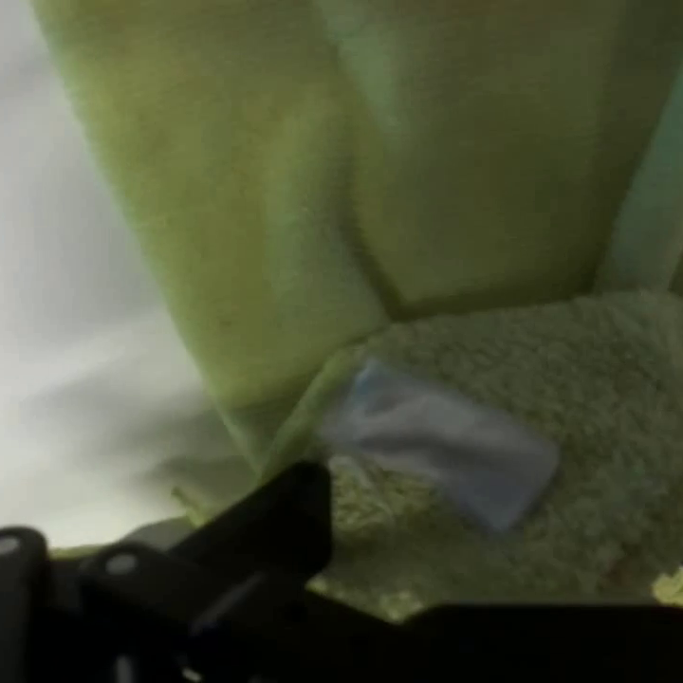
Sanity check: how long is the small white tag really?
4.0 cm

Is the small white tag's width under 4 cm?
yes

